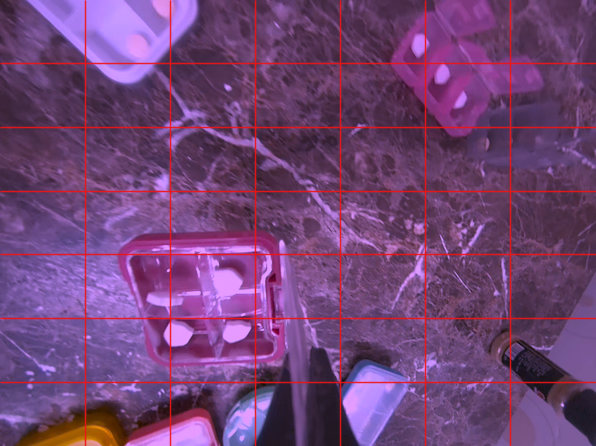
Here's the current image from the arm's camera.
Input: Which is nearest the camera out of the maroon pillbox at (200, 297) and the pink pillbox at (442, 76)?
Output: maroon pillbox
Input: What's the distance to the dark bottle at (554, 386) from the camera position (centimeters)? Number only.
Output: 24.5
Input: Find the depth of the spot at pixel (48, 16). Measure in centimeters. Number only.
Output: 13.3
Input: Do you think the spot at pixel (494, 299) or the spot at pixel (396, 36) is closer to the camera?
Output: spot at pixel (396, 36)
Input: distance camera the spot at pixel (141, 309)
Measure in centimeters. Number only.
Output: 11.6
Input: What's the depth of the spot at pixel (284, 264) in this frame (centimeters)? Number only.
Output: 10.8
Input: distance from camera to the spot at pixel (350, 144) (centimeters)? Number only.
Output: 20.3
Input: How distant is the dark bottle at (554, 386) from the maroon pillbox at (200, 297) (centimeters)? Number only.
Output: 35.2
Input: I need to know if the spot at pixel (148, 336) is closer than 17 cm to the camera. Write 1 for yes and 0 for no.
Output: 1
